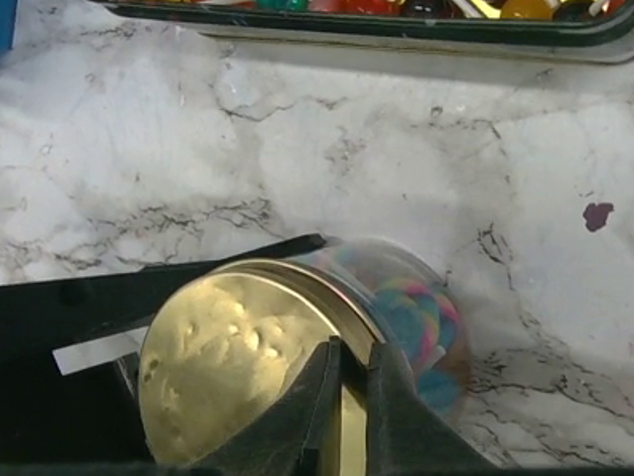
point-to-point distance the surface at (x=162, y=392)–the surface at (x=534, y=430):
0.117 metres
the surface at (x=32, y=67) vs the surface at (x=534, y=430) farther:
The surface at (x=32, y=67)
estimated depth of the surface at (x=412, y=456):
0.080 metres
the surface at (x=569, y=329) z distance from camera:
0.186 metres
